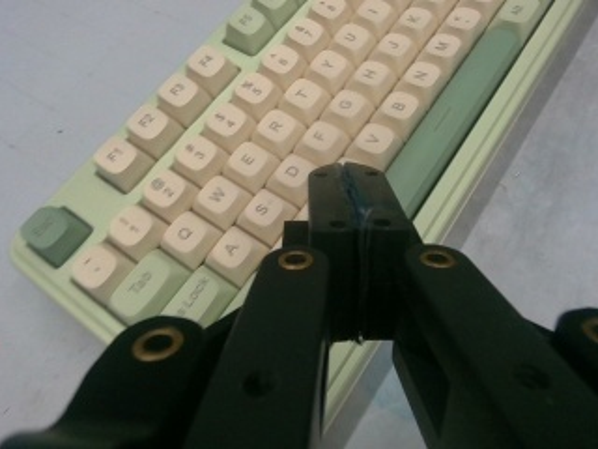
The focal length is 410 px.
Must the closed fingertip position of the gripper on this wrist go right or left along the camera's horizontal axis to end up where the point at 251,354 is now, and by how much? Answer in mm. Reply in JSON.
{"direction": "left", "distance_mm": 18}

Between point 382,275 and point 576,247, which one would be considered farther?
point 576,247

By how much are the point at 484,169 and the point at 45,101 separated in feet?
0.808

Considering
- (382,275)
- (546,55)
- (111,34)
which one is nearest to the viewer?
(382,275)

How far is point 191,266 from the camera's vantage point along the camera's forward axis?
151 millimetres

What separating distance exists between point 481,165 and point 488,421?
0.129 metres

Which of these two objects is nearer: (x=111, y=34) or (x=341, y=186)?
(x=341, y=186)

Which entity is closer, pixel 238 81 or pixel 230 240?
pixel 230 240

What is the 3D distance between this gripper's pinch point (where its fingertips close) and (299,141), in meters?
0.065

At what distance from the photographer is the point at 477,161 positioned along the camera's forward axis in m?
0.156

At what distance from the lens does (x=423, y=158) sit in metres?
0.152

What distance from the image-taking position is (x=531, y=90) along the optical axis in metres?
0.174

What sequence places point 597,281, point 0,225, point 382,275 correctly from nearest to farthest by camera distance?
point 382,275
point 597,281
point 0,225

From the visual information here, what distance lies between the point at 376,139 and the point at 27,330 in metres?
0.171

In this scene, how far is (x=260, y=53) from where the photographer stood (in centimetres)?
19.1

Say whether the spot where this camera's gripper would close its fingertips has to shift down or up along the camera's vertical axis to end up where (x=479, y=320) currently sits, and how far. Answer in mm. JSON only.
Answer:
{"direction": "down", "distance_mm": 19}

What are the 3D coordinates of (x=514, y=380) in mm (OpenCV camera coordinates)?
(28, 20, 50)

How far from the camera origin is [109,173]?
0.542ft

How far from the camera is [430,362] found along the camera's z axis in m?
0.073

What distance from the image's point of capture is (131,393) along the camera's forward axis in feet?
0.178

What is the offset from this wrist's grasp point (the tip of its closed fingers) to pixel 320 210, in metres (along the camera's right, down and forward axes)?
(-0.006, 0.001, -0.016)

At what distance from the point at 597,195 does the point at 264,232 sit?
0.138 meters

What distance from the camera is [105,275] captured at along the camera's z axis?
0.148 meters

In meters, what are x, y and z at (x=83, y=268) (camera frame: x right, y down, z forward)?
(-0.077, 0.016, 0.150)

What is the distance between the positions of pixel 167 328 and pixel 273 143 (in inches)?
4.36

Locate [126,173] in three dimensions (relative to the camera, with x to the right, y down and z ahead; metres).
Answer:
(-0.069, -0.021, 0.166)

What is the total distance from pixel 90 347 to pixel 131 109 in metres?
0.129
